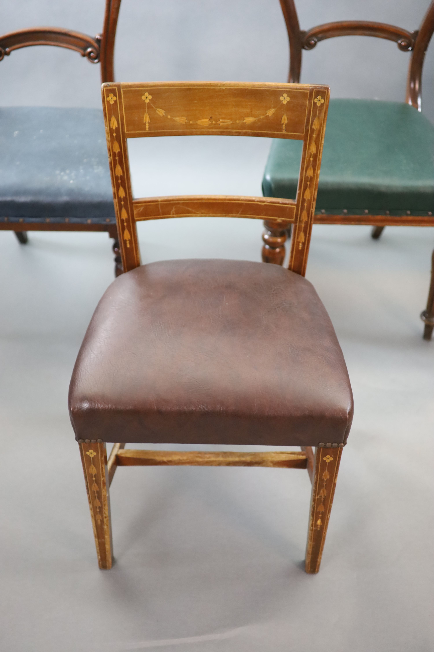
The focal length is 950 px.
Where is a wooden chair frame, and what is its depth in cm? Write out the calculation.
Location: (215, 121)
Edges: (215, 82), (309, 571)
Apparent span = sqrt((309 - 215)^2 + (571 - 82)^2) = 498 px
True span: about 89.6 cm
Depth = focal length * true span / apparent span = 950 * 89.6 / 498 = 170.9 cm
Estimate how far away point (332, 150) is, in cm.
217.4
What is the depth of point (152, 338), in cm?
163.5
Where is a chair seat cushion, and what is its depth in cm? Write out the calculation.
Location: (211, 359)
Edges: (79, 357), (344, 361)
Apparent span = sqrt((344 - 79)^2 + (361 - 357)^2) = 265 px
True span: about 44.7 cm
Depth = focal length * true span / apparent span = 950 * 44.7 / 265 = 160.2 cm
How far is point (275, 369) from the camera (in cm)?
158.7
